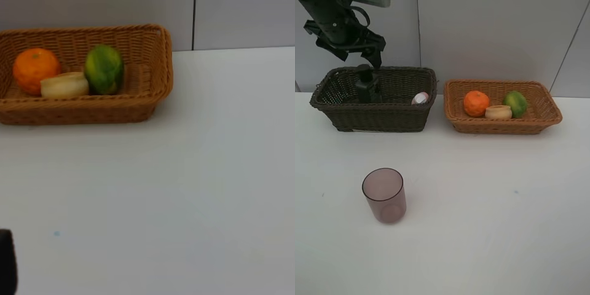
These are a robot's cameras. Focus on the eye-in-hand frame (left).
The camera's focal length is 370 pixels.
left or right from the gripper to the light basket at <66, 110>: left
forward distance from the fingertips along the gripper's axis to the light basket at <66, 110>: 40.8 cm
